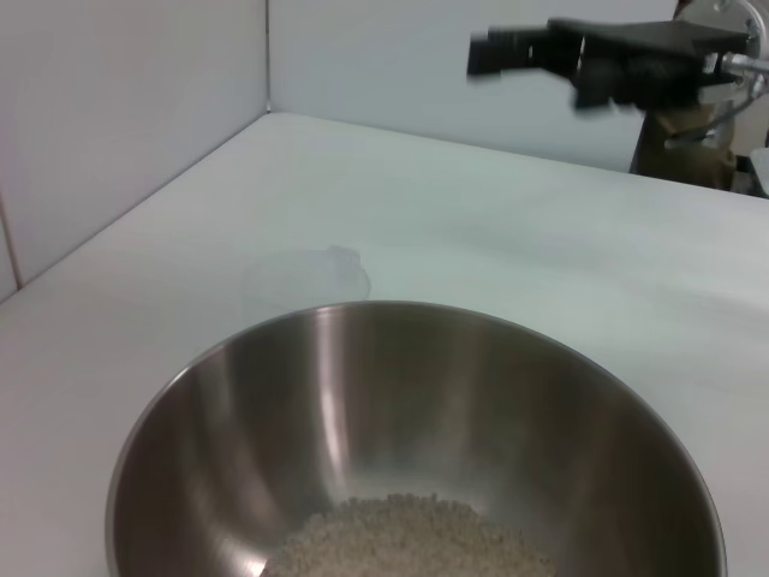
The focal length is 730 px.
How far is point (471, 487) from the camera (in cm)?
37.4
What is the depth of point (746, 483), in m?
0.402
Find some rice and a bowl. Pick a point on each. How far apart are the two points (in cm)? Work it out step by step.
Rice: at (404, 535), depth: about 35.6 cm
Bowl: at (327, 405), depth: about 37.5 cm
Gap across the image: about 7.1 cm
Depth gap = 37.5 - 35.6 = 1.9 cm
Straight-line distance = sqrt(gap across the image^2 + depth gap^2) = sqrt(7.1^2 + 1.9^2) = 7.3 cm
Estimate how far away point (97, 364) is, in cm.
45.0
